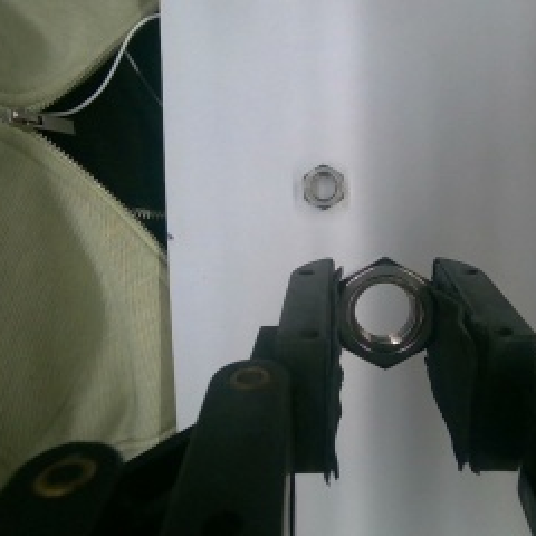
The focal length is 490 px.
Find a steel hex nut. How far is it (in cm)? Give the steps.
Pixel: (322, 182)
Edges: (324, 166), (324, 208)
Size in pixels = 208 − 166 = 42 px
True size ≈ 2.2 cm
Distance = focal length × true size ÷ size in pixels = 490 × 2.2 ÷ 42 = 25.7 cm
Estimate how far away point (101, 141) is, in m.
0.28
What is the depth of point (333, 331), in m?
0.09
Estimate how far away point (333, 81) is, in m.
0.26
